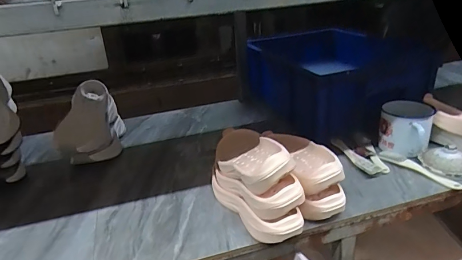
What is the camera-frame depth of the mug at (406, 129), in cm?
75.4
